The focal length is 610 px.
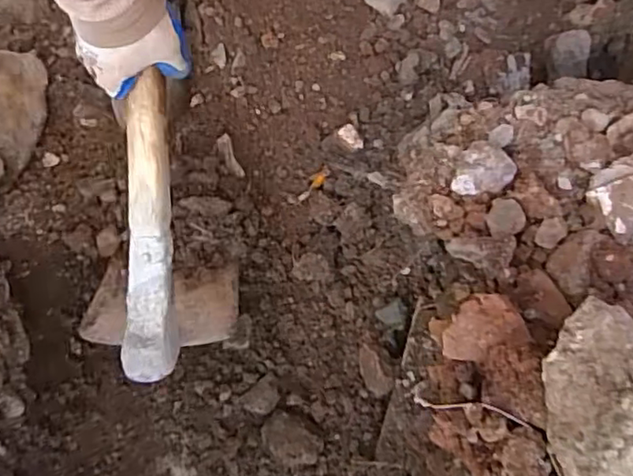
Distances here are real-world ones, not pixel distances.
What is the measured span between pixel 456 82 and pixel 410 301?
35.3 cm

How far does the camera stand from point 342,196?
80.3 cm

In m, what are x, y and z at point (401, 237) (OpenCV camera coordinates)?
(0.107, -0.003, 0.758)

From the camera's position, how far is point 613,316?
0.396 metres

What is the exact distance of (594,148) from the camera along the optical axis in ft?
2.012

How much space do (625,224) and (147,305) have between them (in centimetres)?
47.6

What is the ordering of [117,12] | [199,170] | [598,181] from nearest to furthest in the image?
[117,12], [598,181], [199,170]

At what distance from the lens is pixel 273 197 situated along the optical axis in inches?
32.82

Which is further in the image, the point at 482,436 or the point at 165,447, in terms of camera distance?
the point at 165,447

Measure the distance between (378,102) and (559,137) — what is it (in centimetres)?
29.7

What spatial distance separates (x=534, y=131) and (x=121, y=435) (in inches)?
22.64

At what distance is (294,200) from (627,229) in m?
0.417

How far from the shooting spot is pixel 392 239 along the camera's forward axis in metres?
0.766

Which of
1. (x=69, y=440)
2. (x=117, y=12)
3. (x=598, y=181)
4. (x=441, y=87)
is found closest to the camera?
(x=117, y=12)

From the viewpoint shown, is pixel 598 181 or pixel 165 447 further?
pixel 165 447

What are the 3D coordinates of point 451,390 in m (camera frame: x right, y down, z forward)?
(0.115, 0.127, 0.521)

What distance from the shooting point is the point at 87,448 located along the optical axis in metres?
0.717

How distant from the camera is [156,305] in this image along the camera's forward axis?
62.7cm

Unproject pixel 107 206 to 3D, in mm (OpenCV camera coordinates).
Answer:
(-261, -42, 779)

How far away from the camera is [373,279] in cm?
76.9

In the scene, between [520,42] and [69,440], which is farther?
[520,42]

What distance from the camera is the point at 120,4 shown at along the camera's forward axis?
45.5 cm

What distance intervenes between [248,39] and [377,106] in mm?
217
